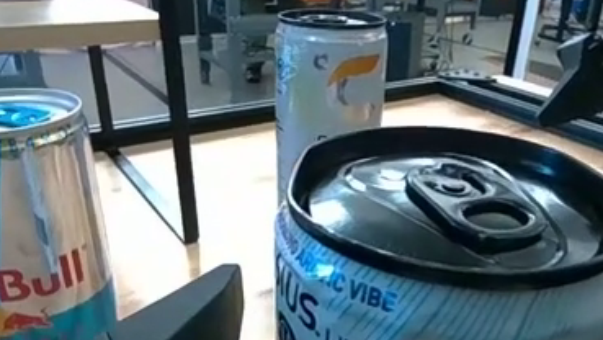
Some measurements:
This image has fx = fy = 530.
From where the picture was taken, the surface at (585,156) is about 54 cm away.
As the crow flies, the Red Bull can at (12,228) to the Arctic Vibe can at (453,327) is 16 cm.
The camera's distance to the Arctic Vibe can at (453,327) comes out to 6 cm.
